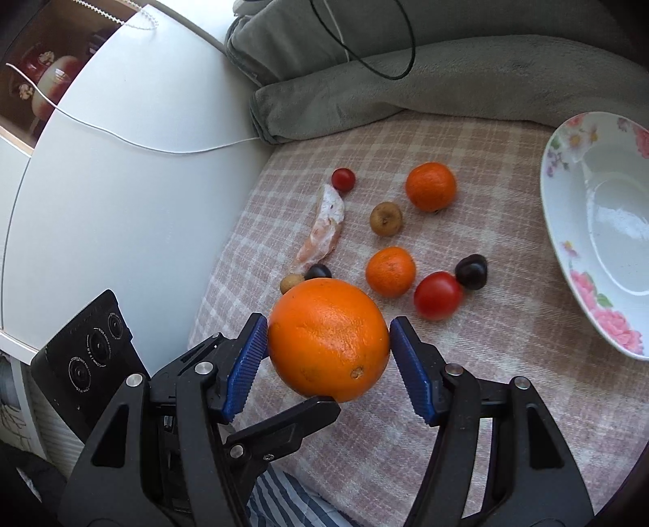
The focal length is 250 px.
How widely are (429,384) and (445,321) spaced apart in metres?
0.097

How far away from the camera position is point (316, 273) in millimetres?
227

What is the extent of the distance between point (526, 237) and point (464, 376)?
0.126 m

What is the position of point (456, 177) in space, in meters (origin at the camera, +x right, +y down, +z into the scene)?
(0.111, -0.067, 0.185)

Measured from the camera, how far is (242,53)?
28.6 centimetres

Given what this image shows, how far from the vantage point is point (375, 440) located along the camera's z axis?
0.144m

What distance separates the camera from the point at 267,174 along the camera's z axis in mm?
387

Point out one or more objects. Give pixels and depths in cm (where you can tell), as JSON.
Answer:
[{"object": "checked blanket", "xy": [486, 365], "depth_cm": 12.4}, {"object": "mandarin", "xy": [390, 270], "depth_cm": 16.3}, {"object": "empty floral plate", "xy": [568, 251]}, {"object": "cherry tomato", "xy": [438, 294], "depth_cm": 14.0}]

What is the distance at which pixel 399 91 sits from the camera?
0.208 meters

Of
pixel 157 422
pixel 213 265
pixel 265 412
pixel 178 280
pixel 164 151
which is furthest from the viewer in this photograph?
pixel 213 265

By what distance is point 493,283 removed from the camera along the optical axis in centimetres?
14.1

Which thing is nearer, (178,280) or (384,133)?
(384,133)

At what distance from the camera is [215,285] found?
36.4cm

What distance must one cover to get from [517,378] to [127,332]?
0.218 m

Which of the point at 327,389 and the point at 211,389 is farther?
the point at 327,389

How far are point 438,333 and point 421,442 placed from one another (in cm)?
7.9

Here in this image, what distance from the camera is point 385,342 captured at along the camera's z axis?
0.109m

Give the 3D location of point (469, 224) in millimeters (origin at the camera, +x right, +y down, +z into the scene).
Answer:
(108, -24, 166)
